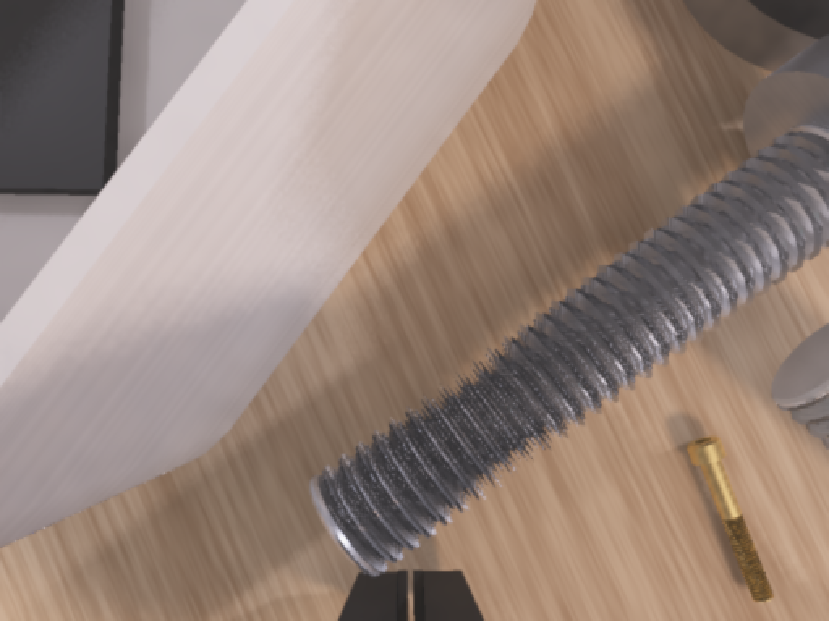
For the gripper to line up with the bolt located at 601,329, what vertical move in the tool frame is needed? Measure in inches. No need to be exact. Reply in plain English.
A correction of 2 inches up.
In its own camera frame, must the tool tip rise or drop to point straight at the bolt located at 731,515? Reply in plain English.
Up.
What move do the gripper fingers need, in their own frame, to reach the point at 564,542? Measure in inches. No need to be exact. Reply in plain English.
Approximately 1 inch to the right, 0 inches up and 0 inches forward.
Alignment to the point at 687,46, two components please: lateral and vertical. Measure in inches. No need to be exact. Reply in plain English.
Move the gripper 2 inches to the right and 4 inches up.
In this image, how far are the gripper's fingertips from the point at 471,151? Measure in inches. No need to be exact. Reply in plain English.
Distance is 3 inches.
